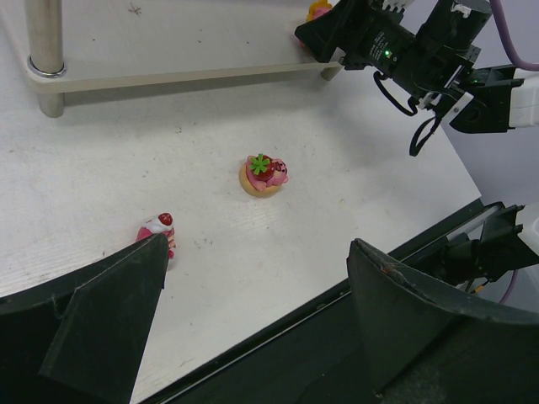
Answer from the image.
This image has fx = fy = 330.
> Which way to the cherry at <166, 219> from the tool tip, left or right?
left
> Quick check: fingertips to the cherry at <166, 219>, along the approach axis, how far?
10 centimetres
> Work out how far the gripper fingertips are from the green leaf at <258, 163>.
26 centimetres
